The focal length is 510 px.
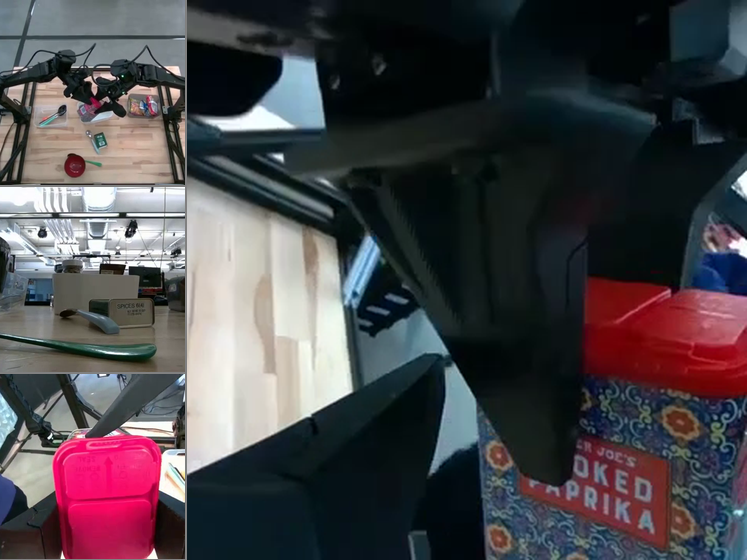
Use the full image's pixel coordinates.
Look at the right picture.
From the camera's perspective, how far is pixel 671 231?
0.436ft

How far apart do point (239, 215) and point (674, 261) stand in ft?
1.879

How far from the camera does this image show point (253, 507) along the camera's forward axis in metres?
0.054

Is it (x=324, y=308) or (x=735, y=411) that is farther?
(x=324, y=308)

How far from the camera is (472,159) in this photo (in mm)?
77

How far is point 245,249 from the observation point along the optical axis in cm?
59.6

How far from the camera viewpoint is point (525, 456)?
106 mm

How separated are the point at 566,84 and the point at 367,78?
3.0 centimetres

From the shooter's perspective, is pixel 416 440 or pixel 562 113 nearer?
pixel 562 113

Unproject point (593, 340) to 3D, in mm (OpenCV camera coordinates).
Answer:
(26, 12, 99)

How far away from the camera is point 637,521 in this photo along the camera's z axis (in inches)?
3.95

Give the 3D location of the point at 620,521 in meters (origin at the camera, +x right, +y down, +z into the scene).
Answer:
(0.033, 0.052, 0.103)

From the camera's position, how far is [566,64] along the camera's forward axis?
0.223 feet

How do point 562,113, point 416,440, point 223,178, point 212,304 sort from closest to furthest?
point 562,113
point 416,440
point 212,304
point 223,178

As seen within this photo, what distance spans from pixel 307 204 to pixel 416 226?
24.61 inches

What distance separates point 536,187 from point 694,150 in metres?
0.079

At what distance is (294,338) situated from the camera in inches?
23.22
